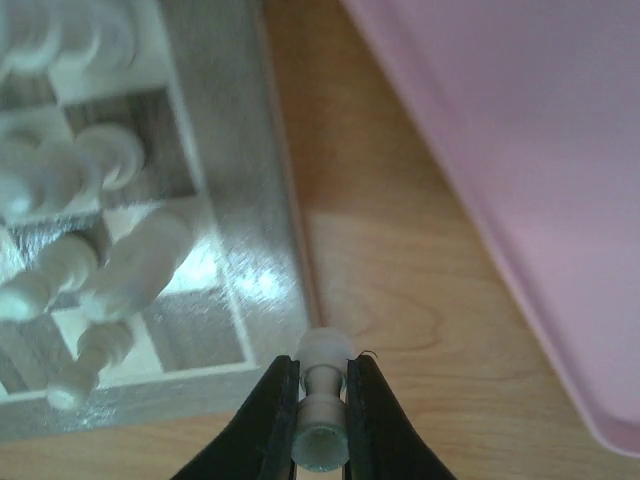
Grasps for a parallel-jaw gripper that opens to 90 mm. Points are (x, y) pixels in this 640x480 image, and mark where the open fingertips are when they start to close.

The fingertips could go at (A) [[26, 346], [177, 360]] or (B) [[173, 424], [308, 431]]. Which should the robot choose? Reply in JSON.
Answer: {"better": "A", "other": "misses"}

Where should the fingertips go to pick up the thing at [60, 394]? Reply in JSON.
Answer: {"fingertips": [[89, 309], [104, 387]]}

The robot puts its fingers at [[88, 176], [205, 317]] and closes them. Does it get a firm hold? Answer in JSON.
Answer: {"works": false, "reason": "blocked"}

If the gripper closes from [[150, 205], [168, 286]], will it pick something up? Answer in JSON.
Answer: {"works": true}

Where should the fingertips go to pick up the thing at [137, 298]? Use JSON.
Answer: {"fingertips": [[70, 260], [241, 241]]}

